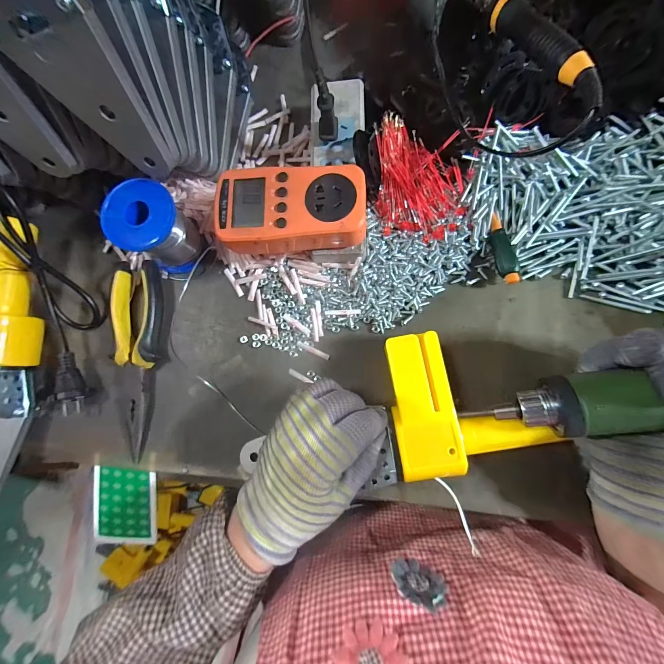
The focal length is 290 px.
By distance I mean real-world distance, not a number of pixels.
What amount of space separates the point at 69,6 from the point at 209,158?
0.129 metres

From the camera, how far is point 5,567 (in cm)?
113.8

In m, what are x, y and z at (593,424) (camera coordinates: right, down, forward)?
(0.165, 0.059, 0.182)

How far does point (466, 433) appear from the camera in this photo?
0.728ft

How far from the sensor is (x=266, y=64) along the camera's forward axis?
1.087 feet

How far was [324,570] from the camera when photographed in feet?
0.690

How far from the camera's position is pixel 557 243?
0.271 m

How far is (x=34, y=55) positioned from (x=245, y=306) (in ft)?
0.667

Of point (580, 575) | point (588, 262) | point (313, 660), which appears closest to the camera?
point (313, 660)

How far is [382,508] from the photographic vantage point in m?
0.284

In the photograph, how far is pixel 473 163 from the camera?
278 mm

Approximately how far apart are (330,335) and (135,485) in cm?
24.0

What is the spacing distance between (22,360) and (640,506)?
1.688 feet

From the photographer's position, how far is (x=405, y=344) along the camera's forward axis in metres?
0.234

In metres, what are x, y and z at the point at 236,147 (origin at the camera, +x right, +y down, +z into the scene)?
(-0.099, -0.193, 0.302)

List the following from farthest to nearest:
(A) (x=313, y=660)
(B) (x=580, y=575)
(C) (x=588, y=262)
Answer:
(C) (x=588, y=262) > (B) (x=580, y=575) > (A) (x=313, y=660)

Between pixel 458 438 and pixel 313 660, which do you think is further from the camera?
pixel 458 438

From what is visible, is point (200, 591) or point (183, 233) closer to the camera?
point (200, 591)

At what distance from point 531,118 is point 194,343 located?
0.401 meters

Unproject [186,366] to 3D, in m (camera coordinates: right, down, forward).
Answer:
(-0.144, 0.034, 0.285)

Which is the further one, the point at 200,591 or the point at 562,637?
the point at 200,591

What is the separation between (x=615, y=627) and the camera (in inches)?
6.68

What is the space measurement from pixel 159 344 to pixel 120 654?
0.734 ft
